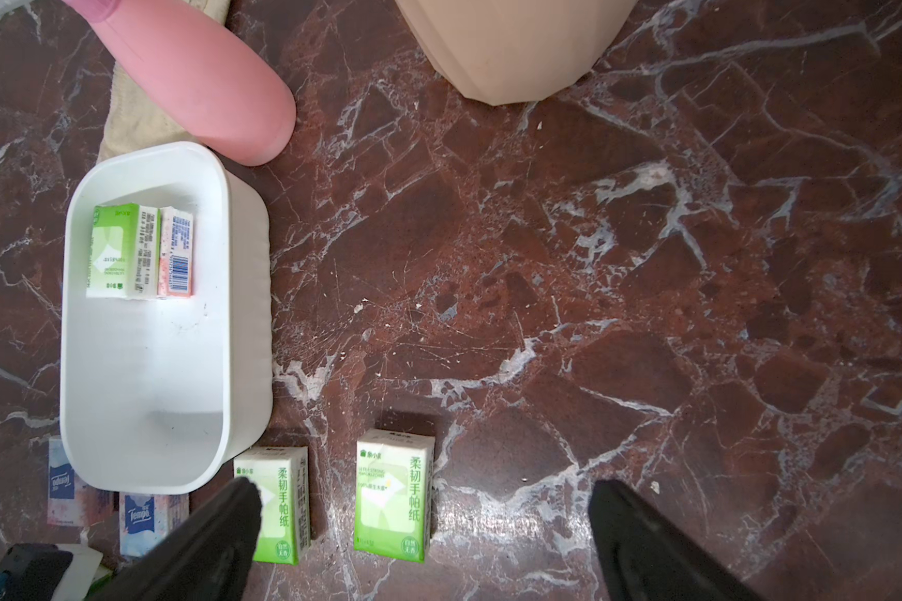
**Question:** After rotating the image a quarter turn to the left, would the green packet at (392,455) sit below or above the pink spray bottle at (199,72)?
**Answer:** Above.

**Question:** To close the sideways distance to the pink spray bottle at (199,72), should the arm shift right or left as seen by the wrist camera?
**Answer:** Left.

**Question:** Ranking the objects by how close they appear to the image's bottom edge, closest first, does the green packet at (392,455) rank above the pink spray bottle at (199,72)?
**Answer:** Yes.

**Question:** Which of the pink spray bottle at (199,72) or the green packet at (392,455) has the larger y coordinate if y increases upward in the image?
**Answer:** The pink spray bottle.

